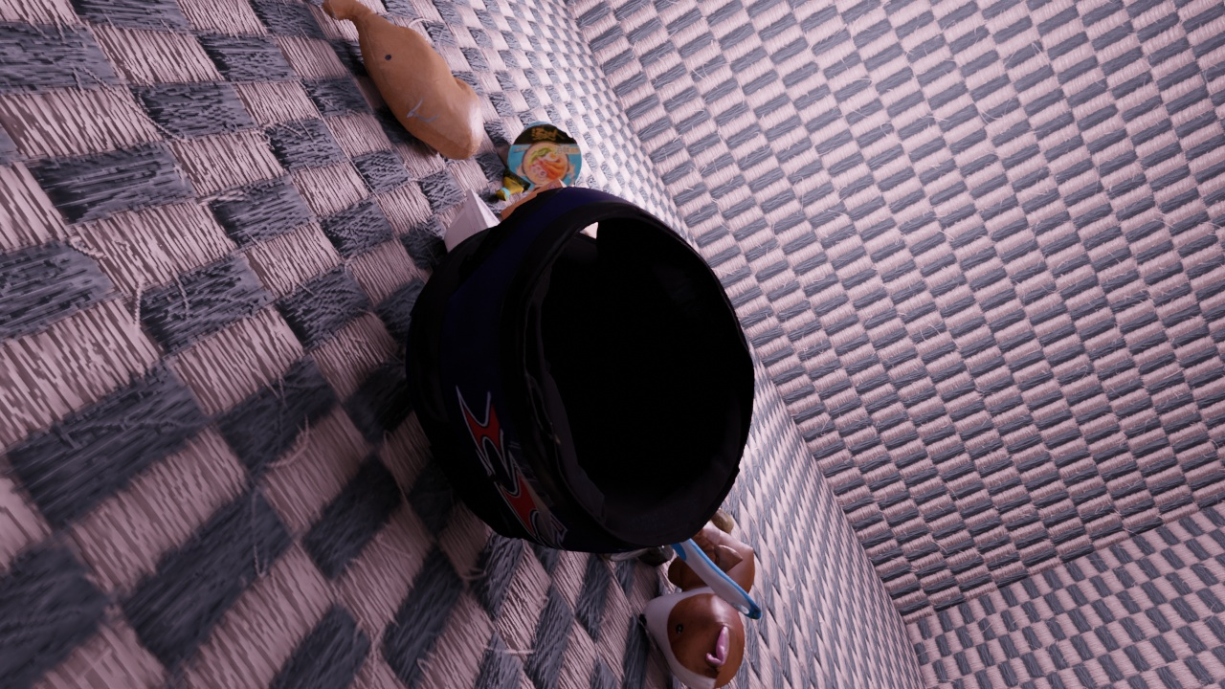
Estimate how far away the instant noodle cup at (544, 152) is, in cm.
135.9
